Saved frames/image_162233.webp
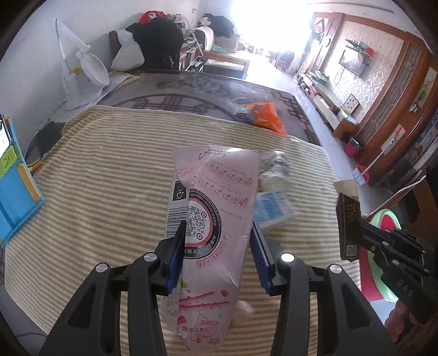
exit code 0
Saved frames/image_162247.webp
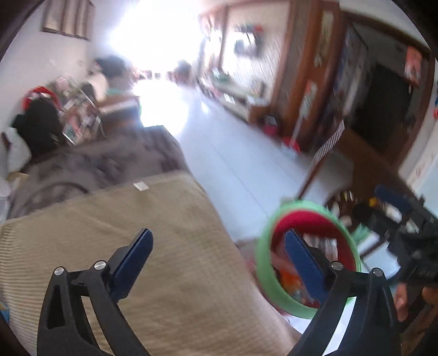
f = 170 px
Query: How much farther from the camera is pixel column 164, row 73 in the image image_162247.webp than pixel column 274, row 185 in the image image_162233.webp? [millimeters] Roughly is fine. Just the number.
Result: 3789
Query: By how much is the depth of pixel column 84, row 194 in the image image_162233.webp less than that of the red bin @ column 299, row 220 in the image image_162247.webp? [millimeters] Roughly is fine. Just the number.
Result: 122
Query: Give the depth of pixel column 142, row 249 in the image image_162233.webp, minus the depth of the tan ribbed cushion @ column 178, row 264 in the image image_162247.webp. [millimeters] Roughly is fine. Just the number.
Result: -66
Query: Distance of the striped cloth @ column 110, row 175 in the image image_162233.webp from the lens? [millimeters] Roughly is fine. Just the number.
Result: 253
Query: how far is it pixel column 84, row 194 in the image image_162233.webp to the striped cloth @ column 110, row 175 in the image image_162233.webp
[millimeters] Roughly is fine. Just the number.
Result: 58
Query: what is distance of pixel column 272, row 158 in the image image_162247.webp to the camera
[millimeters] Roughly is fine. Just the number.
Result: 1889
